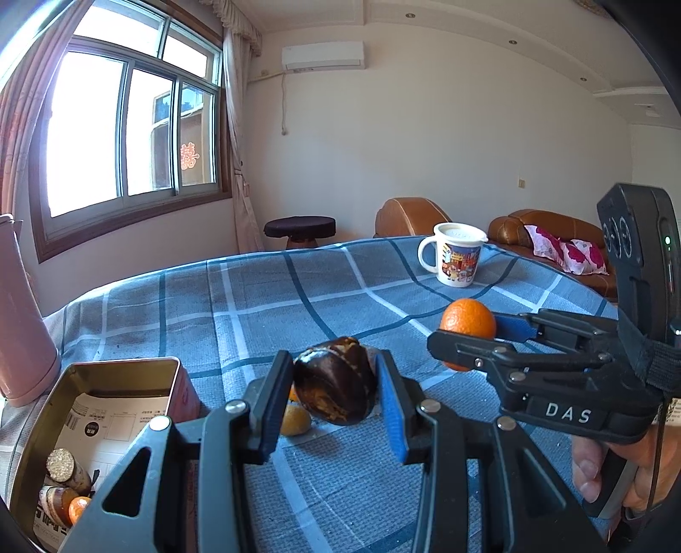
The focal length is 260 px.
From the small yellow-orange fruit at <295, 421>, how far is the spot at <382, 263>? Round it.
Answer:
34 centimetres
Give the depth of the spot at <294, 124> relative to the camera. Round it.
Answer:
210 centimetres
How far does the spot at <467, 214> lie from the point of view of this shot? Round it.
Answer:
229 centimetres
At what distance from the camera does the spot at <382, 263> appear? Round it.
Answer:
46 centimetres
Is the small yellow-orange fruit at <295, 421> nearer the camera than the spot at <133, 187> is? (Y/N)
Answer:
Y
